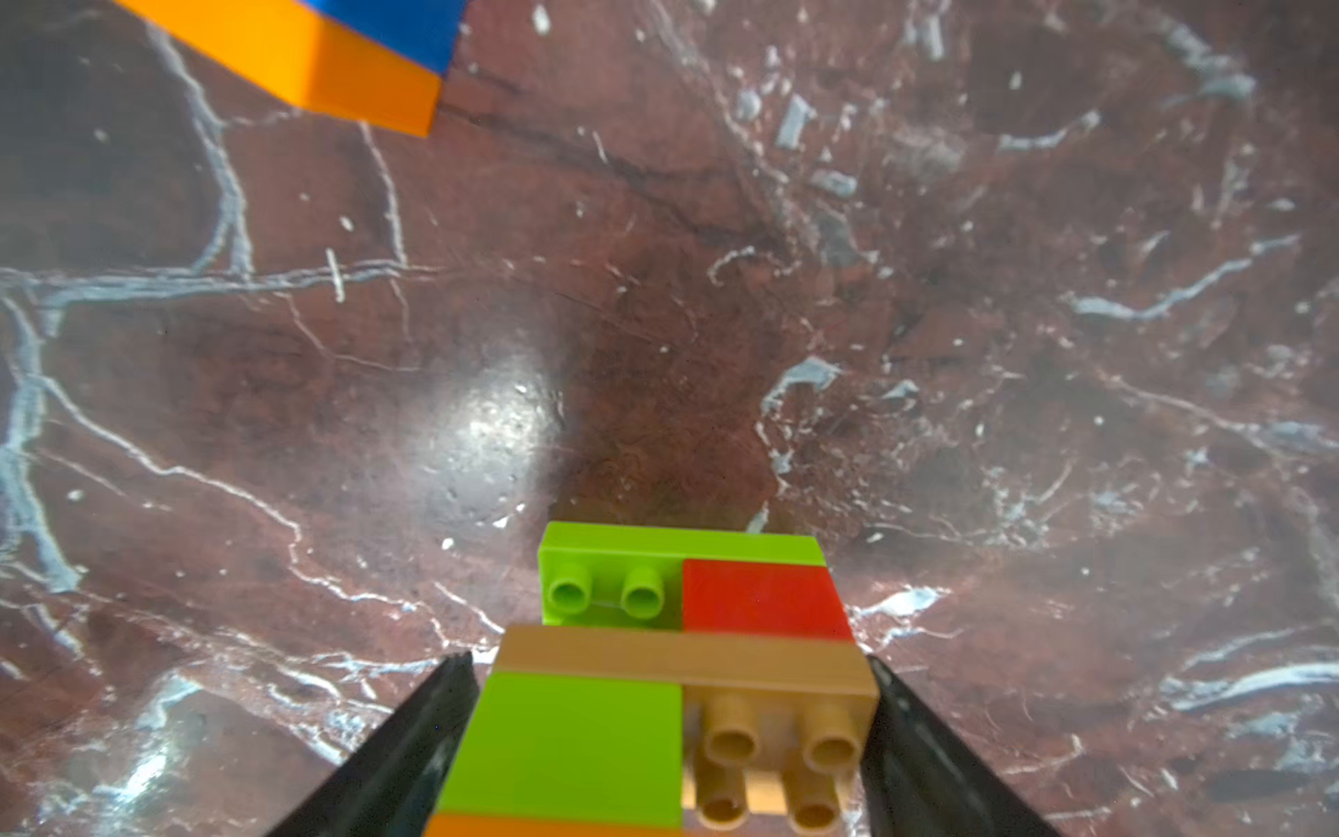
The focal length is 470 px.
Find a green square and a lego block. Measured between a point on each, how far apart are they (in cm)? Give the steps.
Green square: at (611, 570), depth: about 10.4 cm
Lego block: at (569, 751), depth: about 6.6 cm
Offset across the image: about 1.2 cm
Depth offset = 10.4 - 6.6 = 3.8 cm
Straight-line distance = sqrt(offset across the image^2 + depth offset^2) = sqrt(1.2^2 + 3.8^2) = 4.0 cm
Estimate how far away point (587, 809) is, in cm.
6.0
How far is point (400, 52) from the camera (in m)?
0.066
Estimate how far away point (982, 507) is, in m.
0.107
